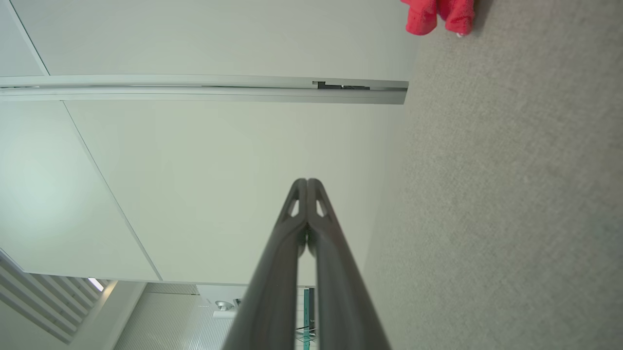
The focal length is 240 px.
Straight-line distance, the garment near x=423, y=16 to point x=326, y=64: 18 in.
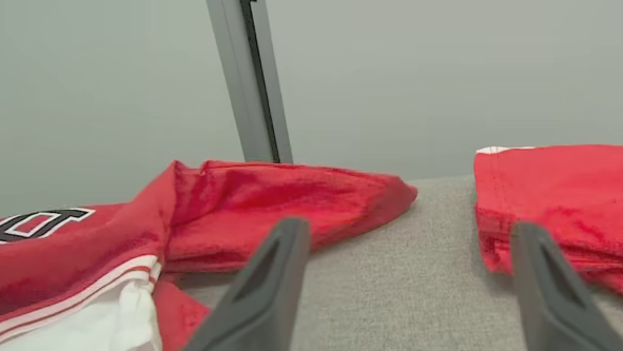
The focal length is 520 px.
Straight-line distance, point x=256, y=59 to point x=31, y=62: 11 in.
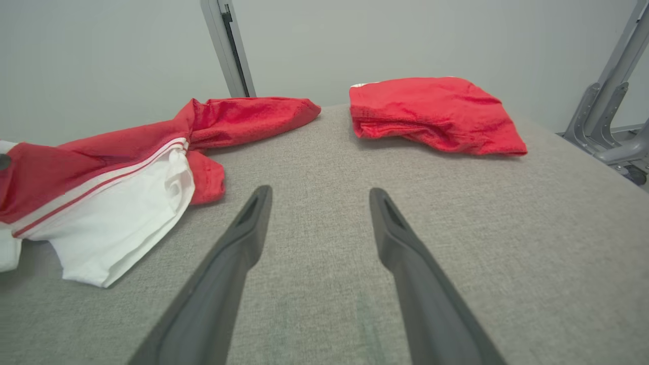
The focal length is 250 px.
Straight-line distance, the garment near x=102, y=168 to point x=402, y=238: 11 in.
